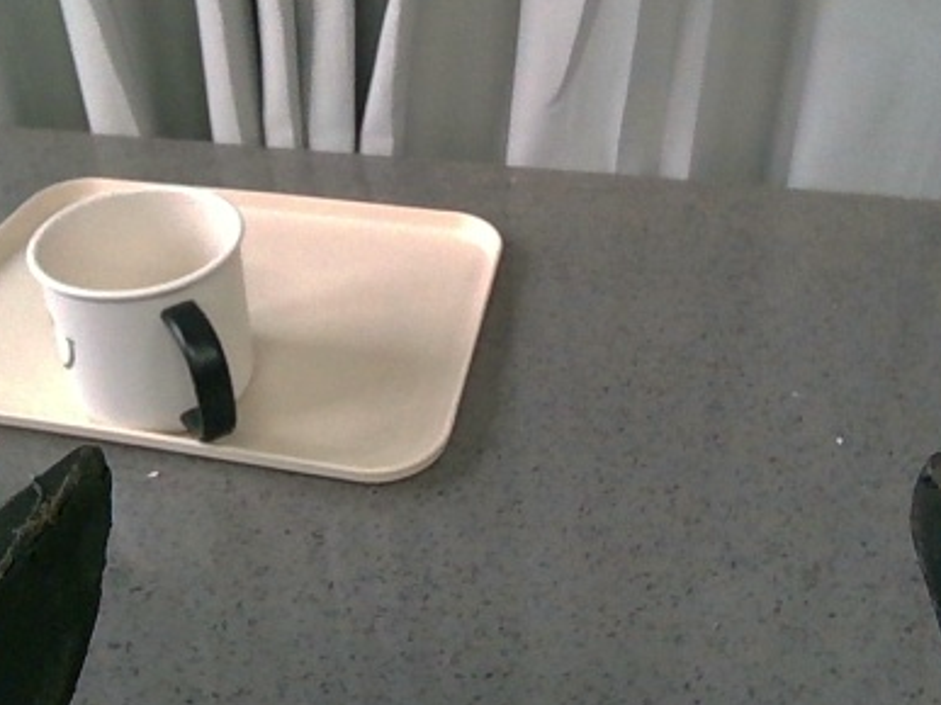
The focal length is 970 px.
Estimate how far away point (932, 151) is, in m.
0.60
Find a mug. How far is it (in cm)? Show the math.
Location: (137, 268)
Opposite edges: (130, 190), (150, 427)
Apparent size = √((150 − 130)² + (427 − 190)²) = 238 px
Actual size ≈ 11.5 cm
Distance = focal length × actual size ÷ apparent size = 970 × 11.5 ÷ 238 = 46.9 cm
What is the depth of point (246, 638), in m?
0.36
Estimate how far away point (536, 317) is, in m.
0.53
